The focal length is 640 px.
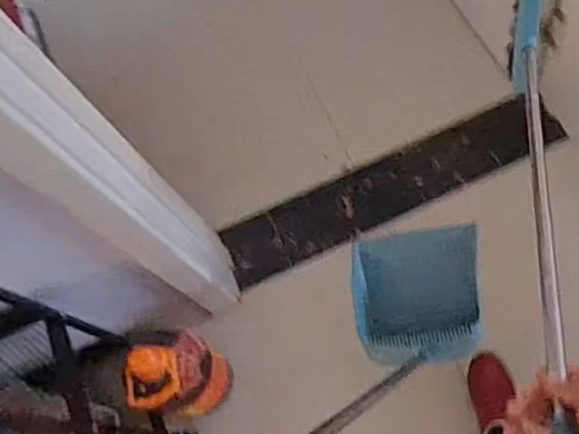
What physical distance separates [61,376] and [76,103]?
1.546 feet

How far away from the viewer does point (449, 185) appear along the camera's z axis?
1.526 m

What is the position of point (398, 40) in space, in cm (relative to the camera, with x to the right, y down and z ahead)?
(28.3, -45.4, 162.2)

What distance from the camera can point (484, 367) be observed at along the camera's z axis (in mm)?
1285

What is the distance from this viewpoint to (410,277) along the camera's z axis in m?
1.110

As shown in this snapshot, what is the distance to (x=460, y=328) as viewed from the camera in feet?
3.414

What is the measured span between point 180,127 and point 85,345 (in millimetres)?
605

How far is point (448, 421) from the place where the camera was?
1.285 m

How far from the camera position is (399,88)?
1601mm

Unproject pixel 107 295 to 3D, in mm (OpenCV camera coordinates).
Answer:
(-329, 147, 1300)

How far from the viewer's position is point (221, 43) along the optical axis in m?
1.725

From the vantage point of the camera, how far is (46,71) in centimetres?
90.7

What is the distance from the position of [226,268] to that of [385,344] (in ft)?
1.595

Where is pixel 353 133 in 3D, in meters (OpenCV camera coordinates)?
(0.163, -0.207, 1.588)

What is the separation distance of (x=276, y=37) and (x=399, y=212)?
0.567m

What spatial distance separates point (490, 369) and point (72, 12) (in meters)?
1.447

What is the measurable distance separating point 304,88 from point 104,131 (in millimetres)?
716

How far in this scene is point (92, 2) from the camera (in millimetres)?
1913
